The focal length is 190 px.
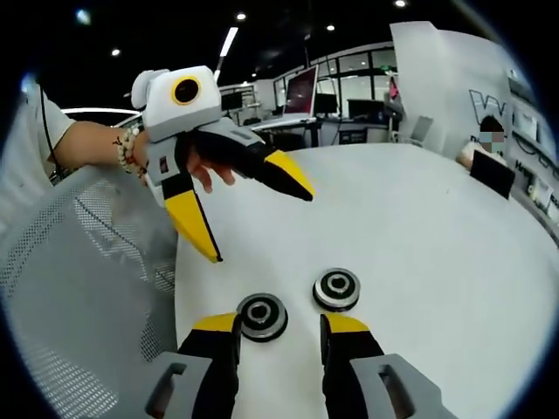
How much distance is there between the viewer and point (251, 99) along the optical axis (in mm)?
4124

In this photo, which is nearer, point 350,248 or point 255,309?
point 255,309

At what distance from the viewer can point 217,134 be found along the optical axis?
14.5 cm

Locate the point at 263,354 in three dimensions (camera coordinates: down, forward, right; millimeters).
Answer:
(105, 120, -14)

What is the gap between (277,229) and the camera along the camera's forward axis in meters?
0.26

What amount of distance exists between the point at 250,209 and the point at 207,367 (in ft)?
0.89

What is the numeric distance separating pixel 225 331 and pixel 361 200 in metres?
0.30

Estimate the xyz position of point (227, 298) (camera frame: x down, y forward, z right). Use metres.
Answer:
(0.075, 0.168, -0.053)

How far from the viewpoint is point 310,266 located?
19.6cm

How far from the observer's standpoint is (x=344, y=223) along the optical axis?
25.5 cm

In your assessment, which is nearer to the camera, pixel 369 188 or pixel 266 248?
pixel 266 248

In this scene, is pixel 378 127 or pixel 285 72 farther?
pixel 285 72

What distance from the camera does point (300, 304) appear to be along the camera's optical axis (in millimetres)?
159

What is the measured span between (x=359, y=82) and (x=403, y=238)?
3835mm

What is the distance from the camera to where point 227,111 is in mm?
2852

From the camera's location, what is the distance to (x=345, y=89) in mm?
2865

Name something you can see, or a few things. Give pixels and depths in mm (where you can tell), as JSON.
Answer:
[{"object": "wheels", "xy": [263, 315], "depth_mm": 136}, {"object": "mesh chair", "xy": [78, 288]}]

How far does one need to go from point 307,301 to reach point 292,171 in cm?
11.6
